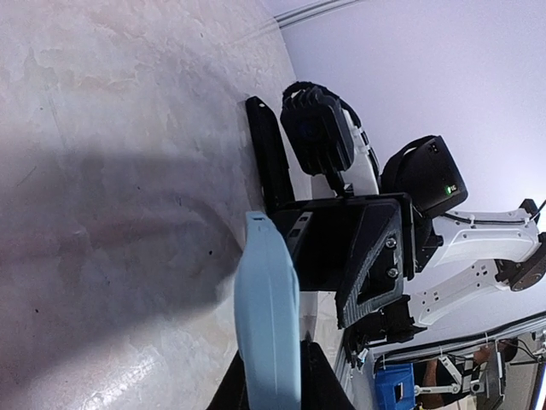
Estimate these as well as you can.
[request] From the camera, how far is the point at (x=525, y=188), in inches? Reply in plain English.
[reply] Relative to the camera, the point at (x=525, y=188) sits at a depth of 23.5 inches.
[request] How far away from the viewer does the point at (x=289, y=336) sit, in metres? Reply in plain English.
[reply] In this image, the depth of the point at (x=289, y=336) is roughly 0.060 metres.
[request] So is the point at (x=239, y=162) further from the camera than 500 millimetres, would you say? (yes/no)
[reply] no
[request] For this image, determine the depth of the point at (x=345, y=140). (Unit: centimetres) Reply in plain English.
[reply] Measured from the camera, the point at (x=345, y=140) is 17.8 centimetres away.
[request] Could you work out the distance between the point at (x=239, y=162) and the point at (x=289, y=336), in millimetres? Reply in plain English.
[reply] The Euclidean distance from the point at (x=239, y=162) to the point at (x=289, y=336) measures 243 millimetres.
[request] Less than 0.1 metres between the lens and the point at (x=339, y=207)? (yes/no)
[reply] no
